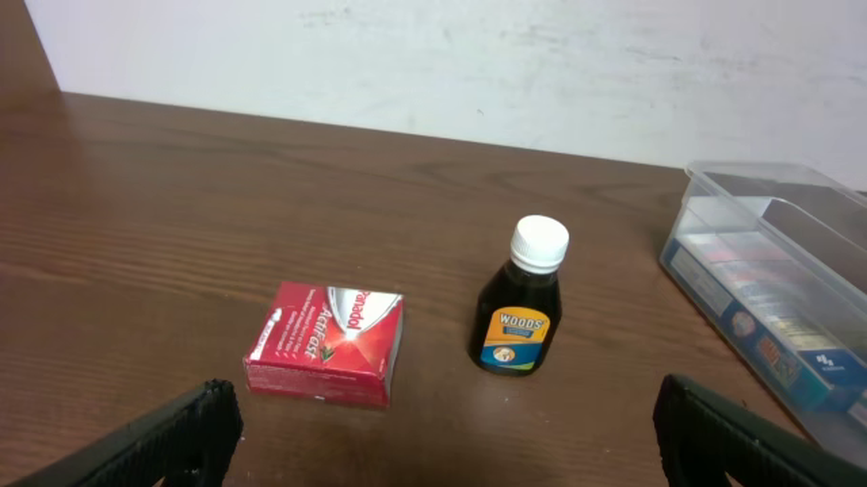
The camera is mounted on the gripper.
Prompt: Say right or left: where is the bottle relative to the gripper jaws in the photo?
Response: right

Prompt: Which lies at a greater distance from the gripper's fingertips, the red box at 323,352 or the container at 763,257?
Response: the container

